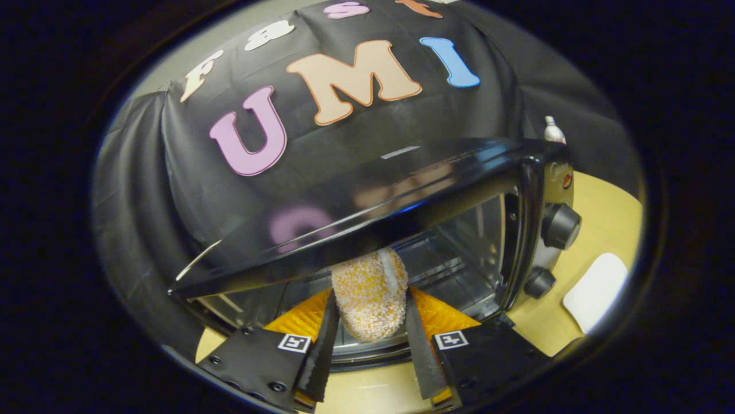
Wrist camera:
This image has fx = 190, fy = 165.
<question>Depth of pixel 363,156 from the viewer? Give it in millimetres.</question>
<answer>541mm.</answer>
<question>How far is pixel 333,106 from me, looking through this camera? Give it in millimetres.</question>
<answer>458mm.</answer>
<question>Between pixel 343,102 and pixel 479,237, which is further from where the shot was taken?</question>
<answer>Pixel 343,102.</answer>
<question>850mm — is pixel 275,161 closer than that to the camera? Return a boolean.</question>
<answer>True</answer>
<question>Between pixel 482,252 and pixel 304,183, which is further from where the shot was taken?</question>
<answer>Pixel 304,183.</answer>
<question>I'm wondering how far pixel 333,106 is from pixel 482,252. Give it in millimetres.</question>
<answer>551mm.</answer>
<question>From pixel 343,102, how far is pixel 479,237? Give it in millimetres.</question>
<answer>534mm.</answer>
